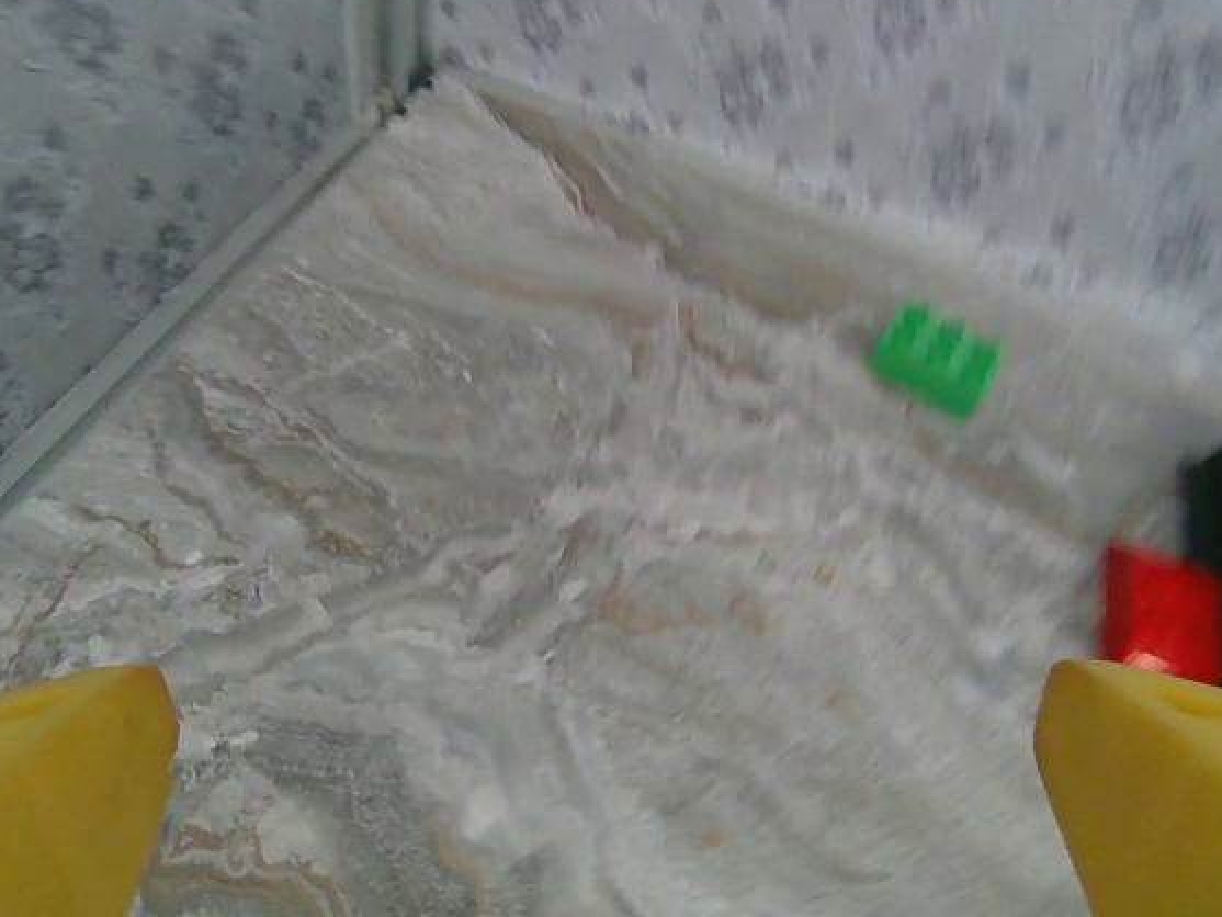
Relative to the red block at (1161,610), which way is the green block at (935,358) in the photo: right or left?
left
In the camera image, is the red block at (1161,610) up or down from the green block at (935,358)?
down
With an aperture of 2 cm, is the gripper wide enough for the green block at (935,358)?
no
